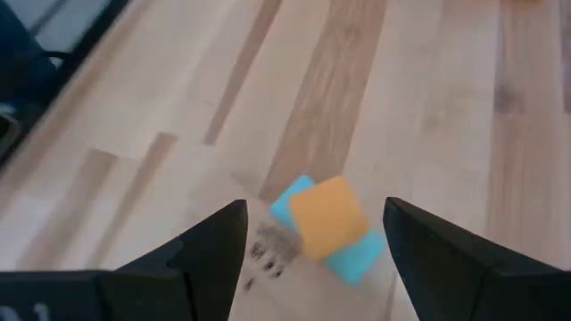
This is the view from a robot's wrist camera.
the teal block at (352,257) or the orange block at (328,217) in front: The orange block
the point at (259,201) z distance from camera: 17.2 centimeters
the point at (14,250) distance to camera: 18.3 centimeters
